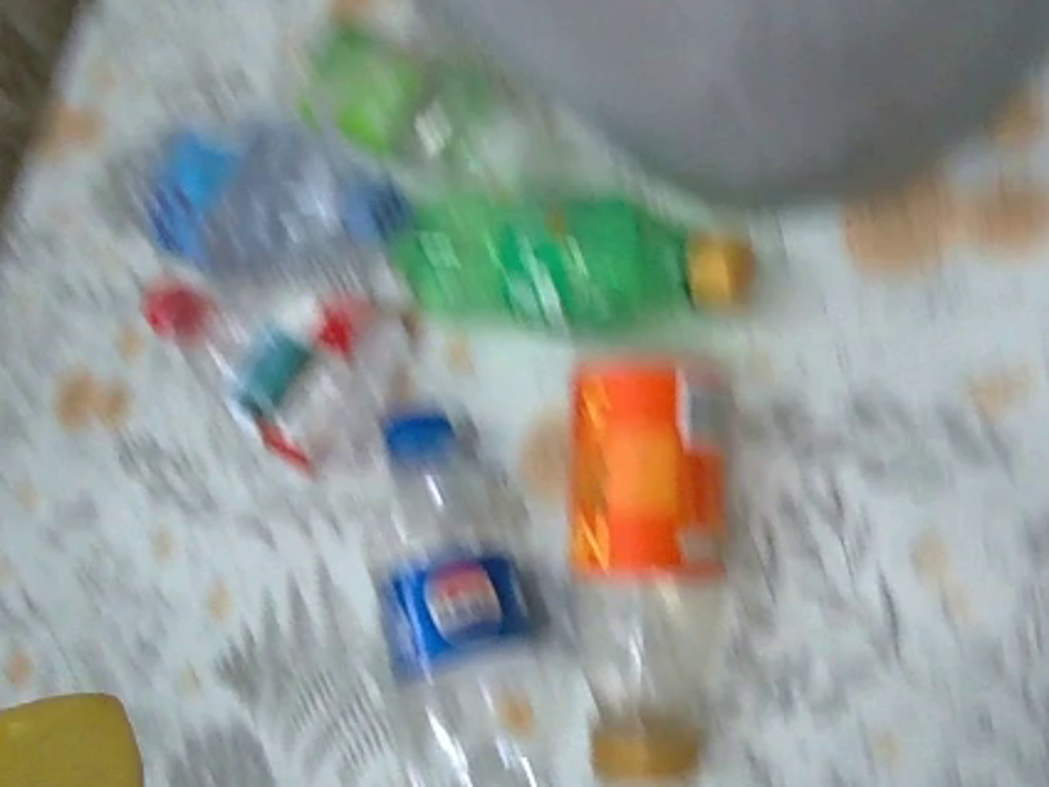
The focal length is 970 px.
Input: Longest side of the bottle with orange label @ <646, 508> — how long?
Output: 148 millimeters
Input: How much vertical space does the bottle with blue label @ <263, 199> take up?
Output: 50 millimeters
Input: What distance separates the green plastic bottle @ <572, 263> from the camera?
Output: 378 millimeters
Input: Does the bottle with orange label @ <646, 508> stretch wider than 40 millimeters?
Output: yes
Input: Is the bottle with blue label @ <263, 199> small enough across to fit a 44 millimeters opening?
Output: no
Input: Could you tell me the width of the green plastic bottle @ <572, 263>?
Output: 53 millimeters
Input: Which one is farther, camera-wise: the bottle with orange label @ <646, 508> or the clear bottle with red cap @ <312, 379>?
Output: the clear bottle with red cap
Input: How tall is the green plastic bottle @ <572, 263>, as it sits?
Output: 62 millimeters
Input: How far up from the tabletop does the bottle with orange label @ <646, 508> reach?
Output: 62 millimeters
